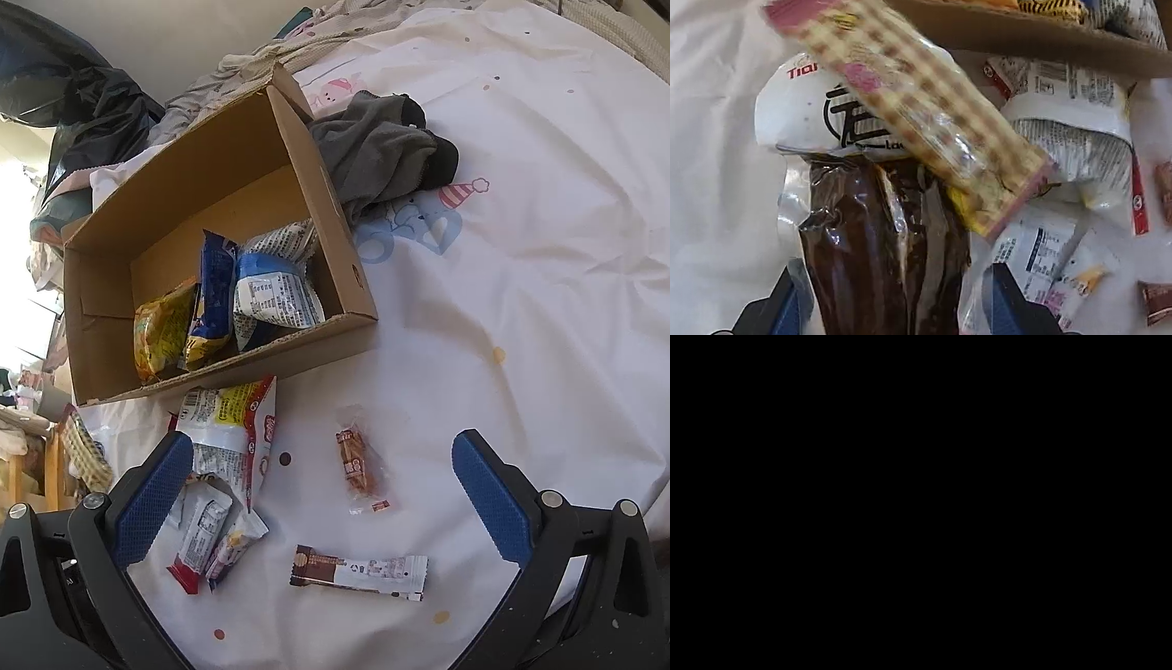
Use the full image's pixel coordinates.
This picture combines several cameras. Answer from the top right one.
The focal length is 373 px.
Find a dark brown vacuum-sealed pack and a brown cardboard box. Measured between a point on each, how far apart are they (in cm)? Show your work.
Dark brown vacuum-sealed pack: at (888, 299), depth ≈ 9.2 cm
Brown cardboard box: at (1015, 40), depth ≈ 17.5 cm
Gap across the image ≈ 11.9 cm
Depth gap = 17.5 − 9.2 = 8.3 cm
Straight-line distance = √(gap across the image² + depth gap²) = √(11.9² + 8.3²) = 14.5 cm
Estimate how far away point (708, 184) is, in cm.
17.9
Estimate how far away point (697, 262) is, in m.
0.17
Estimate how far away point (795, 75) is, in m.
0.11
